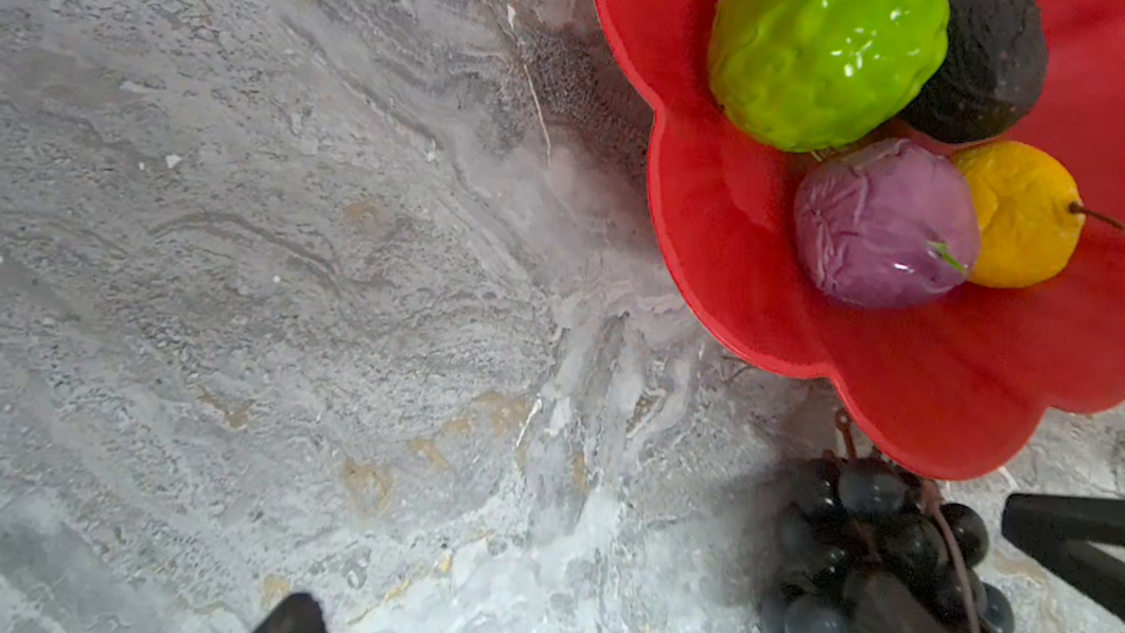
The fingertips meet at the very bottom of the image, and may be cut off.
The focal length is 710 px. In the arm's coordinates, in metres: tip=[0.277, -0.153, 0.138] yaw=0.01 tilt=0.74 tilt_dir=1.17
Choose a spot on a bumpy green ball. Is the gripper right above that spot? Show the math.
Bumpy green ball: pixel (832, 12)
Going straight down, the gripper lands at: (435, 491)
Offset right in the picture ≈ 0.095 m
Offset up in the picture ≈ 0.124 m
Picture right, in the arm's axes = (cos(yaw), sin(yaw)) = (cos(0.01), sin(0.01)) = (1.000, 0.010)
Picture up, in the arm's axes = (-sin(yaw), cos(yaw)) = (-0.010, 1.000)
Move = offset right · picture right + offset up · picture up = 0.095 · (1.000, 0.010) + 0.124 · (-0.010, 1.000) = (0.094, 0.125) m
Target = tip + move = (0.277, -0.153) + (0.094, 0.125) = (0.371, -0.028) m
Length of the move = √(0.094² + 0.125²) = 0.156 m
Lined up (within 0.02 m)? 0.156 ≥ 0.02, so no
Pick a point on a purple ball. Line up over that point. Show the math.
Purple ball: pixel (881, 207)
Going straight down, the gripper lands at: (435, 491)
Offset right in the picture ≈ 0.126 m
Offset up in the picture ≈ 0.078 m
Picture right, in the arm's axes = (cos(yaw), sin(yaw)) = (cos(0.01), sin(0.01)) = (1.000, 0.010)
Picture up, in the arm's axes = (-sin(yaw), cos(yaw)) = (-0.010, 1.000)
Move = offset right · picture right + offset up · picture up = 0.126 · (1.000, 0.010) + 0.078 · (-0.010, 1.000) = (0.125, 0.079) m
Target = tip + move = (0.277, -0.153) + (0.125, 0.079) = (0.402, -0.074) m
Length of the move = √(0.125² + 0.079²) = 0.148 m
Lined up before the move (within 0.02 m)? 0.148 ≥ 0.02, so no
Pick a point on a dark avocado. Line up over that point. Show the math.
Dark avocado: pixel (981, 91)
Going straight down, the gripper lands at: (435, 491)
Offset right in the picture ≈ 0.170 m
Offset up in the picture ≈ 0.118 m
Picture right, in the arm's axes = (cos(yaw), sin(yaw)) = (cos(0.01), sin(0.01)) = (1.000, 0.010)
Picture up, in the arm's axes = (-sin(yaw), cos(yaw)) = (-0.010, 1.000)
Move = offset right · picture right + offset up · picture up = 0.170 · (1.000, 0.010) + 0.118 · (-0.010, 1.000) = (0.169, 0.120) m
Target = tip + move = (0.277, -0.153) + (0.169, 0.120) = (0.446, -0.033) m
Length of the move = √(0.169² + 0.120²) = 0.207 m
Lined up before the move (within 0.02 m)? 0.207 ≥ 0.02, so no
